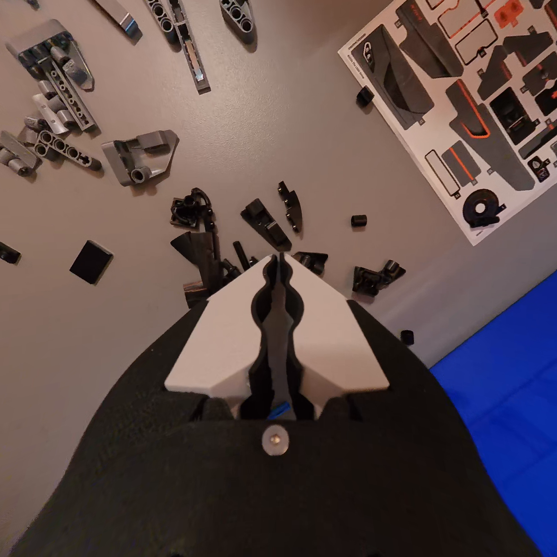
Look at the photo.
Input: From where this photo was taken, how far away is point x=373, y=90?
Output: About 143 mm.
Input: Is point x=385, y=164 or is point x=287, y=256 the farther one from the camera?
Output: Point x=385, y=164 is further.
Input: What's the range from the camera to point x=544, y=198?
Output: 154 mm or so.
